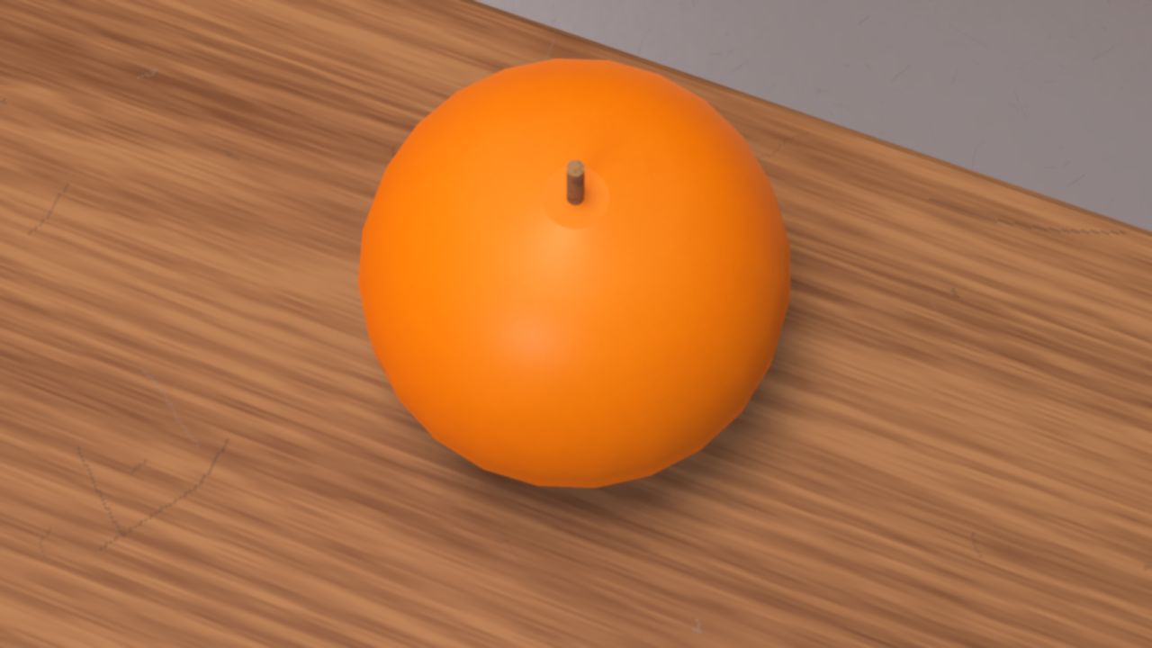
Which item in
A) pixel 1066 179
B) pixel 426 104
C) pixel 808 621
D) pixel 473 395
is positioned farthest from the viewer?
pixel 1066 179

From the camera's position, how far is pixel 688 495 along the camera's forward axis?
308mm

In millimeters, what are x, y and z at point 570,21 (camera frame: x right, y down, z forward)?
(-3, -167, 1019)

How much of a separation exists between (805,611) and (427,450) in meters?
0.068

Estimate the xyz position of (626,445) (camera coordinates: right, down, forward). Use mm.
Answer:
(7, 18, 268)

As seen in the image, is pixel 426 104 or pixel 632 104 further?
pixel 426 104

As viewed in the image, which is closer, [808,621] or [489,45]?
[808,621]

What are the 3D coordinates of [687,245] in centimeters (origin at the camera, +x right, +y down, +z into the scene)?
(1.6, -1.1, 26.0)

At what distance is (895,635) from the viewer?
0.300 meters

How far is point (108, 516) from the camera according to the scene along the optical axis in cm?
30.7

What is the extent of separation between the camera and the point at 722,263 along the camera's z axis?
263 millimetres

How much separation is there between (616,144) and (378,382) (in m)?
0.074

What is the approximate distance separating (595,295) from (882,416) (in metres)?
0.077

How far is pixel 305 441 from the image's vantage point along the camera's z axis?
1.020ft

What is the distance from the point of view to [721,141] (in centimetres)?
27.2

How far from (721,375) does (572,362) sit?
0.078 ft

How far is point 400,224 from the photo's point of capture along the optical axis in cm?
26.8

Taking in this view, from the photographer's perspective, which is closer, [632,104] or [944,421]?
[632,104]

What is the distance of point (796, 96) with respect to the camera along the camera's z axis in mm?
1005

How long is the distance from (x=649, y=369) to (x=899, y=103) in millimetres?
772

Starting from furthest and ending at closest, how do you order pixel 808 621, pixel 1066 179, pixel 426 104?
pixel 1066 179 > pixel 426 104 > pixel 808 621

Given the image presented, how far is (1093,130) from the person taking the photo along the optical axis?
3.277ft

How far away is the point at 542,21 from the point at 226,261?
717 mm
